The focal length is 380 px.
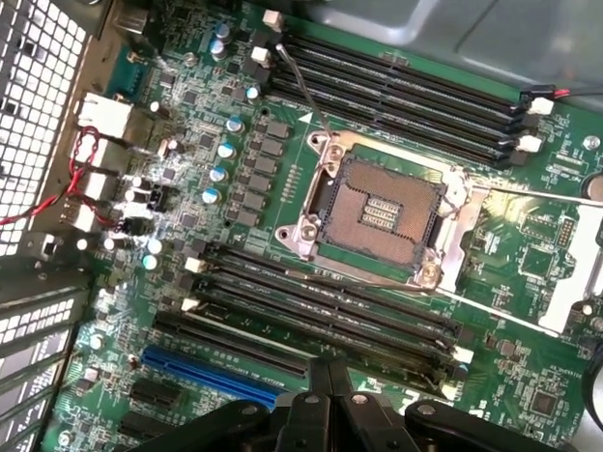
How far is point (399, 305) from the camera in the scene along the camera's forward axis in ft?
0.691

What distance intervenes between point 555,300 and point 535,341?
0.060 m

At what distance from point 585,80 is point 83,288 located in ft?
0.938

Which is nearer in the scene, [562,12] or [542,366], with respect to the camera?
[562,12]

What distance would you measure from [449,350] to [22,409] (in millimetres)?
223

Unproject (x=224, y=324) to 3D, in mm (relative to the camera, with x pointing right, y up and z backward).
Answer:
(-37, -48, -183)

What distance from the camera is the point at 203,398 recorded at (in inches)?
8.50

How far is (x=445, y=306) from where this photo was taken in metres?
0.214

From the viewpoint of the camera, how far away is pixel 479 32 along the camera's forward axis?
7.11 inches

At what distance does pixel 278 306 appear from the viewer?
21.1 centimetres

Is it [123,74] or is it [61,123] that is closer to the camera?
[61,123]

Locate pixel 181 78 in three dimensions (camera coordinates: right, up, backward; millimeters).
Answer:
(-69, 84, -217)

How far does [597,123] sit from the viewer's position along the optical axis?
0.695 ft

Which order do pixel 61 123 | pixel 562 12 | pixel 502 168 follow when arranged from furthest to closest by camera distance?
pixel 502 168
pixel 61 123
pixel 562 12

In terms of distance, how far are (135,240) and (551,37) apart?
0.231 m

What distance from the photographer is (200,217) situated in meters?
0.216

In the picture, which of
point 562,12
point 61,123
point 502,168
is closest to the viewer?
point 562,12

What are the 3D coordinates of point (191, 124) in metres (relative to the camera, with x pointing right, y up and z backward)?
(-0.063, 0.058, -0.217)

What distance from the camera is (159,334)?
216 millimetres

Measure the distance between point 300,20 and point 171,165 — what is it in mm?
111

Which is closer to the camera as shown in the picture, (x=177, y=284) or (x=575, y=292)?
(x=575, y=292)

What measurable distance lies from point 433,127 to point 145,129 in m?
0.160

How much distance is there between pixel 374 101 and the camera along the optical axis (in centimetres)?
21.0
